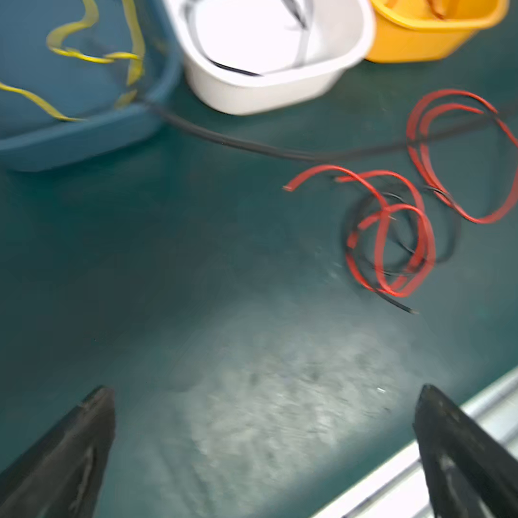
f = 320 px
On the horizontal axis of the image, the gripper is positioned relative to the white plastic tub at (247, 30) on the right.
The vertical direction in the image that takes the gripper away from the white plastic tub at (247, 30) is down.
